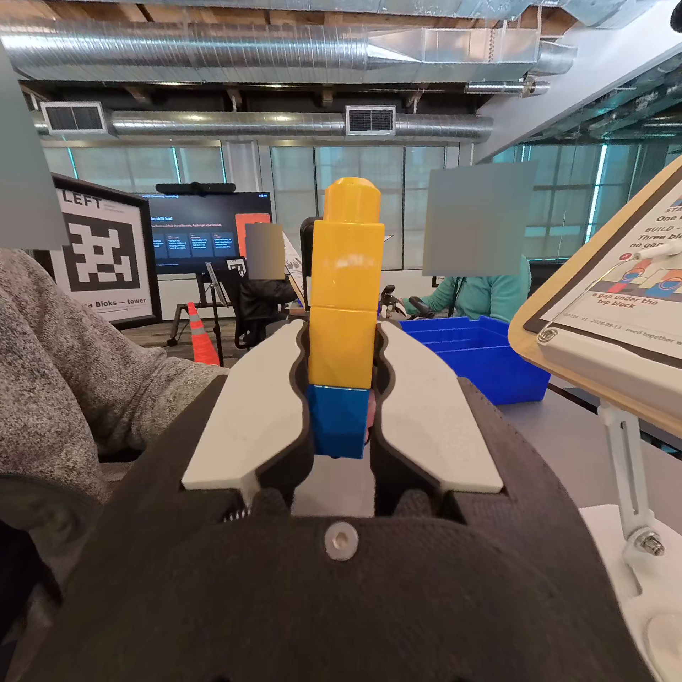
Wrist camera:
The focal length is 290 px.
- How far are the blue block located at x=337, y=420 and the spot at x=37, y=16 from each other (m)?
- 4.45 metres.
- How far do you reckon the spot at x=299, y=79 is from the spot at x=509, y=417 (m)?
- 3.69 metres.
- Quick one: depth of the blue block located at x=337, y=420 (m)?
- 0.14 metres.
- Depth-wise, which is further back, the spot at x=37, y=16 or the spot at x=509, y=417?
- The spot at x=37, y=16.
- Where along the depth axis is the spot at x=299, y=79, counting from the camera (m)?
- 2.84 metres.
